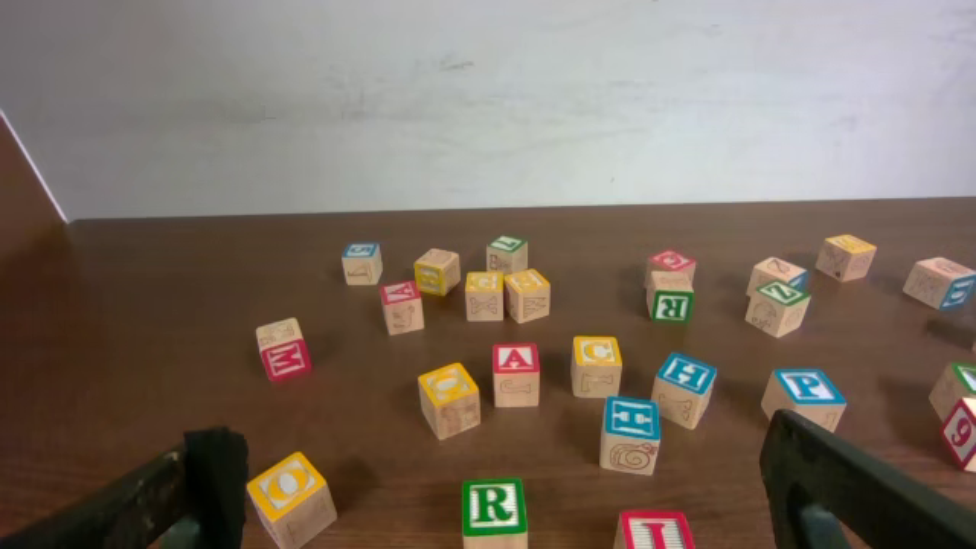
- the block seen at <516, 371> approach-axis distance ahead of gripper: 7 in
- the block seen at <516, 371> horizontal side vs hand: Right
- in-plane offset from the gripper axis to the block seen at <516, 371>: Right 1 in / down 5 in
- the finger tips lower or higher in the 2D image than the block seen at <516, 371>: Lower
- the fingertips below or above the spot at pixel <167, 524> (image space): Above
